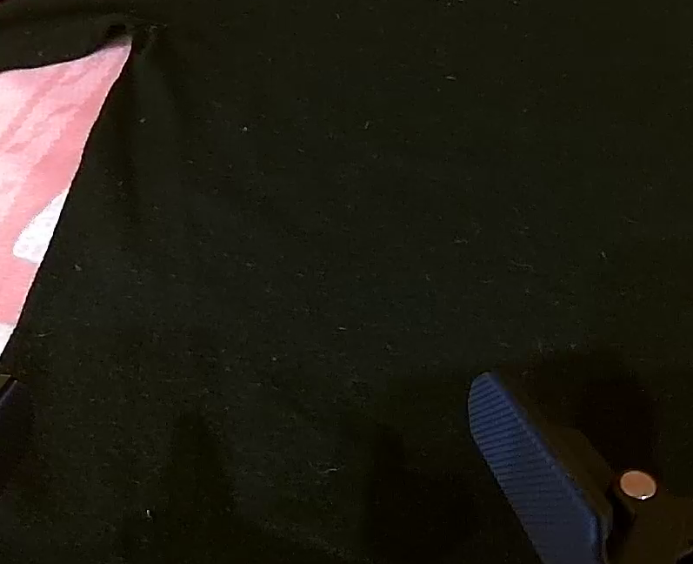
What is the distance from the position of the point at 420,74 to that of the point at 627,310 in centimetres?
18.2

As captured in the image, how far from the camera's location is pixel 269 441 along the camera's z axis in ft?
0.725

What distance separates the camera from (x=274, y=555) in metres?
0.196

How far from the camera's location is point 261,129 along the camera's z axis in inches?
11.81

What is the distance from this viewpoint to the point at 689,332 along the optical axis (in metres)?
0.220

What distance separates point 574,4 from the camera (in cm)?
32.0

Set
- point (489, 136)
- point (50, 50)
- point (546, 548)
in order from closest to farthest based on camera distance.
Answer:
1. point (546, 548)
2. point (489, 136)
3. point (50, 50)

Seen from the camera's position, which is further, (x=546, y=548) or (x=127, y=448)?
(x=127, y=448)

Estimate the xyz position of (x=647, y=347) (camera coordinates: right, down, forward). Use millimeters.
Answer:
(142, 33, 220)

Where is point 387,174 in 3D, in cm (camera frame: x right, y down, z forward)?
(2.2, -5.6, 27.8)

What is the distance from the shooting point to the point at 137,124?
1.015 feet

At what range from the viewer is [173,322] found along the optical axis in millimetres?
248

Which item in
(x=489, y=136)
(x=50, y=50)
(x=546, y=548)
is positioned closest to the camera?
(x=546, y=548)

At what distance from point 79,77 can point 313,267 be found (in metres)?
0.256

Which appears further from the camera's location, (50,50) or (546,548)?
(50,50)

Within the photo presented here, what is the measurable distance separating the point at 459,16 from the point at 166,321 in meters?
0.269

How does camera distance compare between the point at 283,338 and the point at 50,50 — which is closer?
the point at 283,338

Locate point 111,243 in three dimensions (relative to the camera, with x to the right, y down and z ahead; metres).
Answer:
(-0.126, -0.020, 0.267)

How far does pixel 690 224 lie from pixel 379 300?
0.574 feet

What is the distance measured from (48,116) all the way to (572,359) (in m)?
0.371

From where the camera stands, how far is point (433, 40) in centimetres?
31.7

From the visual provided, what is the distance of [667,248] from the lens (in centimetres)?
23.9

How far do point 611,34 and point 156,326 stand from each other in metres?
0.341
